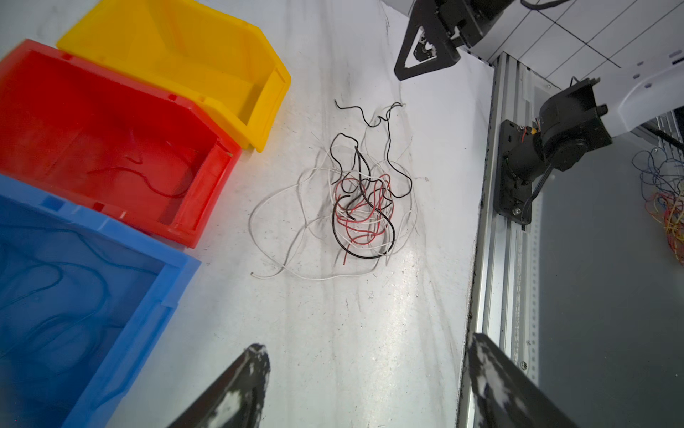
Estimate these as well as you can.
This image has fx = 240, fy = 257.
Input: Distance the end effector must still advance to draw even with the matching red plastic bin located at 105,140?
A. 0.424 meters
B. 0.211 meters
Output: B.
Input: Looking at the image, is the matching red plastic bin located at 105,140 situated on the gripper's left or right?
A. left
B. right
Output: A.
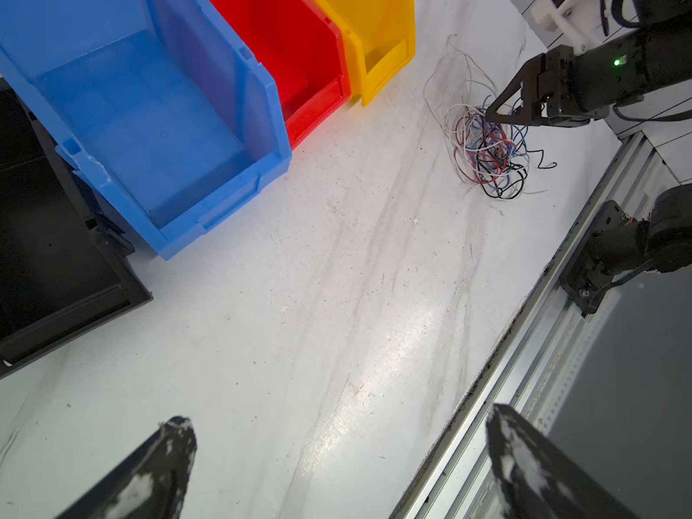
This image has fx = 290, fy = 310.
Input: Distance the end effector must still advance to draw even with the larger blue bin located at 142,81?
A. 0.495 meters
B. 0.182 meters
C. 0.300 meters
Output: C.
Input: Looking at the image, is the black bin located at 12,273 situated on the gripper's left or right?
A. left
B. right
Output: A.
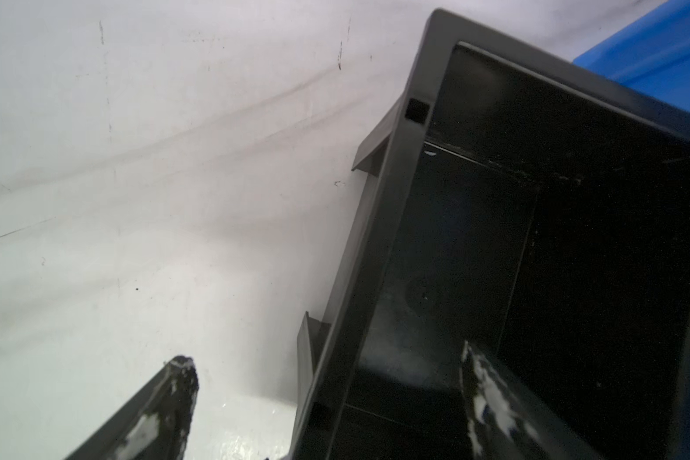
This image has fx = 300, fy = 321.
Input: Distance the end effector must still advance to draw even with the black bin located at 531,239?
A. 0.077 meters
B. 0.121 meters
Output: A.
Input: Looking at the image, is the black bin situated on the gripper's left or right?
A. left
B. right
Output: B.
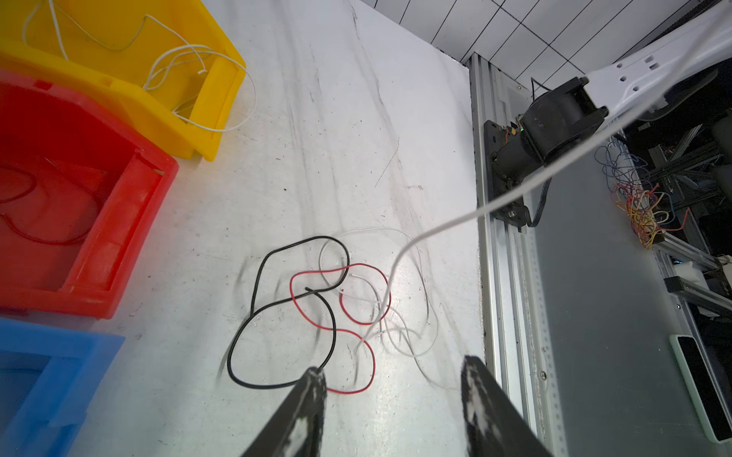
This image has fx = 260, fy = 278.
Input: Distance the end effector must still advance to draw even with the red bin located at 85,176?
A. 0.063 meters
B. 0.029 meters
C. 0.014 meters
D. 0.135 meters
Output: D.
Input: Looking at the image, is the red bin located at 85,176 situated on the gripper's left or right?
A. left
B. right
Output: A.
